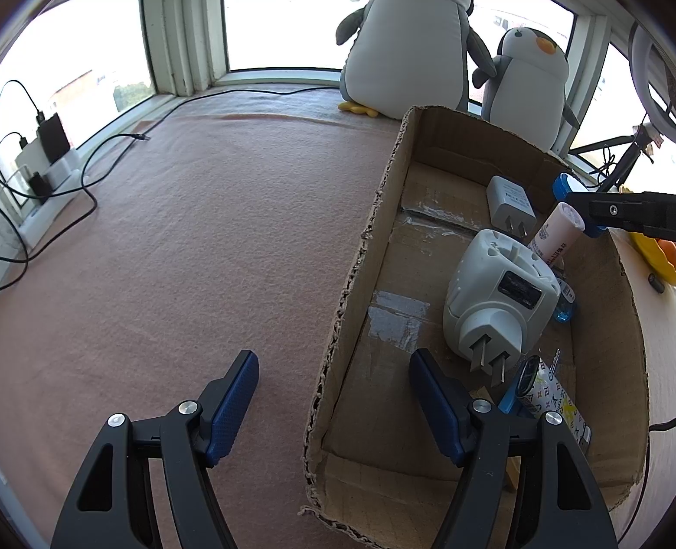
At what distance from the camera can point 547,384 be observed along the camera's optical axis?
8.2 centimetres

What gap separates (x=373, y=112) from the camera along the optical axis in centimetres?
30.5

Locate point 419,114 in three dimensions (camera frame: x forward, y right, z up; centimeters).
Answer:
(18.5, 6.7, 13.3)

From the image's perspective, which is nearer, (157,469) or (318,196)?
(157,469)

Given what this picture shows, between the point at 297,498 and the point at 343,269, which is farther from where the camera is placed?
the point at 343,269

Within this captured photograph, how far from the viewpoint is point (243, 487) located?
0.09 metres

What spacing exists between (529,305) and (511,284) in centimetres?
1.3

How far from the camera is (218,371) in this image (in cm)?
11.9

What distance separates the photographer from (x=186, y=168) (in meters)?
0.22

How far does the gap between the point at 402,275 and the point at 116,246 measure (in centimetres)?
22.1

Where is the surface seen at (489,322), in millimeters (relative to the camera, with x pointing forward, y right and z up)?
(94, 61, -19)

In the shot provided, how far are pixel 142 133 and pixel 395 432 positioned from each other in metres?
0.48

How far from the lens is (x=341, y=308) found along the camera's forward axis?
7.6cm

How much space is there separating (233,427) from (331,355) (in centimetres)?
5.0

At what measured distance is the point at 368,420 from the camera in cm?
10.7

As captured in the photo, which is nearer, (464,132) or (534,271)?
(534,271)

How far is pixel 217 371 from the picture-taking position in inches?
4.69
